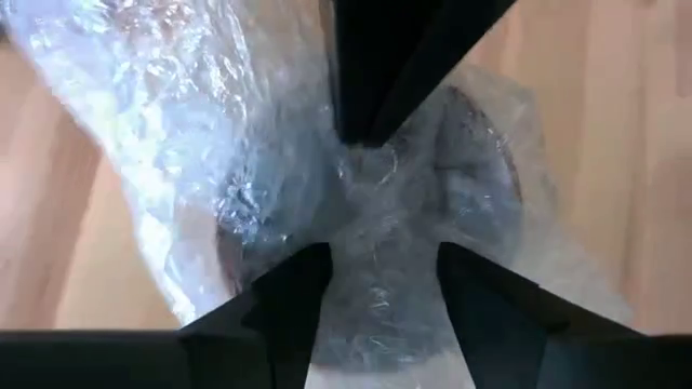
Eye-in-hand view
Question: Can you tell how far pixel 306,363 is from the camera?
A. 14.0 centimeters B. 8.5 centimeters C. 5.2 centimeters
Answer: B

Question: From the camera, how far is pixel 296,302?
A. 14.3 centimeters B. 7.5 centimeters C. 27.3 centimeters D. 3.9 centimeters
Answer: B

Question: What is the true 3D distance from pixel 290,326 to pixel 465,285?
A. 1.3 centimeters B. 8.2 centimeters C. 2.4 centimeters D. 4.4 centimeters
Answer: D

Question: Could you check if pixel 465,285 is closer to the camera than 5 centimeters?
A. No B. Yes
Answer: A

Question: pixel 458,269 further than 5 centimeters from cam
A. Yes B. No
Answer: A

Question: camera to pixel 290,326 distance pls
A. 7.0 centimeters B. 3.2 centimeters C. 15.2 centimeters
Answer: A

